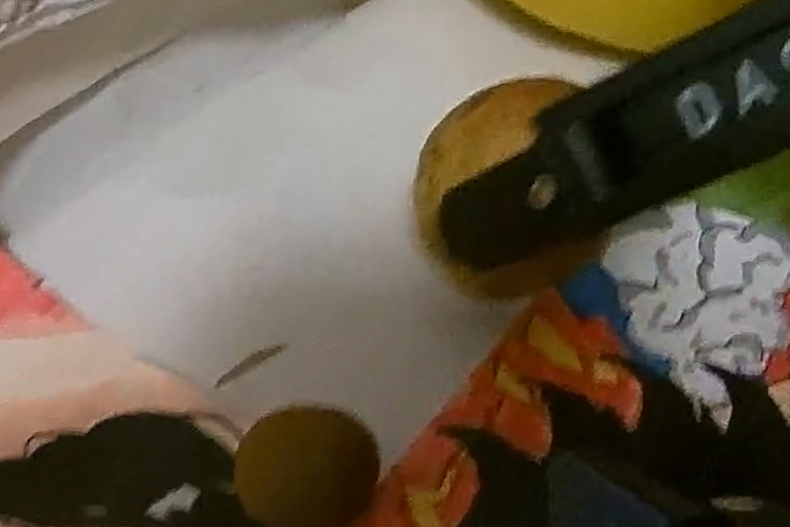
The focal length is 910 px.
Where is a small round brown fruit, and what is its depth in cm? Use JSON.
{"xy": [303, 466], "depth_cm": 17.4}
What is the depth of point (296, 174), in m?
0.282
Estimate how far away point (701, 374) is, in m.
0.196
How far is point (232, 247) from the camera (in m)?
0.259
